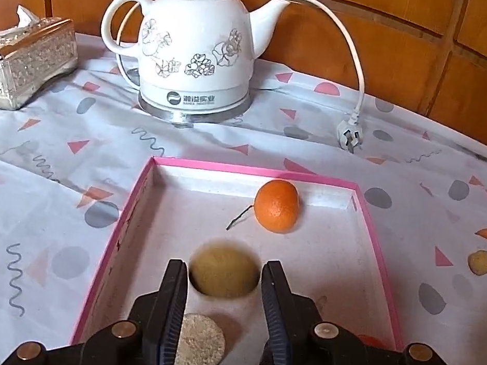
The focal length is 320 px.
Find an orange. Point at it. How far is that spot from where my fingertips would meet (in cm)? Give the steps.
Where the fingertips would meet: at (221, 267), depth ≈ 13.1 cm
Orange: at (276, 206), depth ≈ 23.3 cm
Ahead = object depth - fingertip depth = 23.3 - 13.1 = 10.2 cm
Right of the fingertips ≈ 4.1 cm
Down from the fingertips ≈ -1.9 cm
Total distance = sqrt(ahead^2 + right^2 + down^2) = sqrt(10.2^2 + 4.1^2 + (-1.9)^2) = 11.2 cm
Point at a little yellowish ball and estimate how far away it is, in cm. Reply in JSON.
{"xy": [481, 262], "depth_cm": 22.5}
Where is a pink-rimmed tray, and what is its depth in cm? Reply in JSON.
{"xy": [377, 254], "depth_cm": 20.9}
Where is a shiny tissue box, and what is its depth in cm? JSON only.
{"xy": [21, 62], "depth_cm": 36.4}
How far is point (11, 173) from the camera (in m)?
0.284
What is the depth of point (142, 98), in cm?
39.9
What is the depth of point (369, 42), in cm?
40.2
